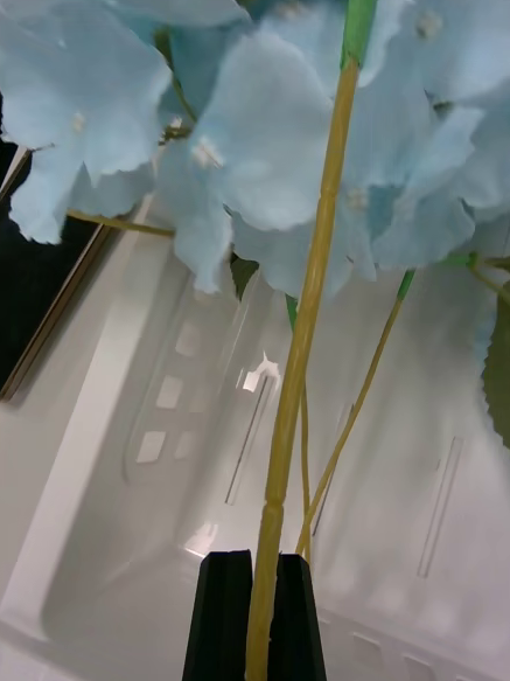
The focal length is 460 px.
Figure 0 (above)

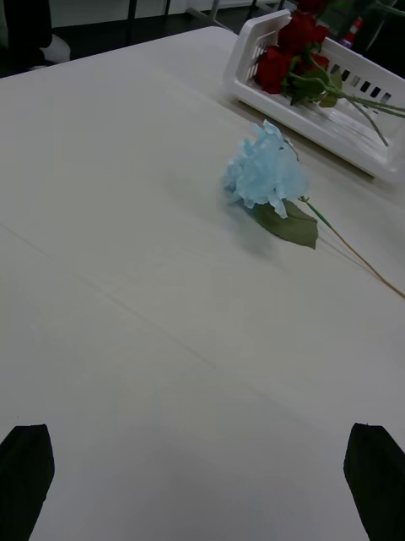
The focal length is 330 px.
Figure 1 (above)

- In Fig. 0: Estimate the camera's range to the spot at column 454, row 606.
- 0.229 m
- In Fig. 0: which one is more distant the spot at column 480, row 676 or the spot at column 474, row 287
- the spot at column 474, row 287
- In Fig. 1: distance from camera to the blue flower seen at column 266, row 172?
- 0.377 m
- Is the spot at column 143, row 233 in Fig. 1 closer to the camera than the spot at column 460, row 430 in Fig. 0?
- no
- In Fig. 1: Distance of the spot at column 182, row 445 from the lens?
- 0.233 m
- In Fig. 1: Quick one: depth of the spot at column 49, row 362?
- 0.239 m
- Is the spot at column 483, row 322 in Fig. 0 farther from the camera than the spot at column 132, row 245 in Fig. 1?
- no
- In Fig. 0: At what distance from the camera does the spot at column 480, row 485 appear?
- 0.236 m
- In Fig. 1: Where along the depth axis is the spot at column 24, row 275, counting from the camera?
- 0.275 m
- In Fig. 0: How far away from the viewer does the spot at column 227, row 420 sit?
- 0.263 m
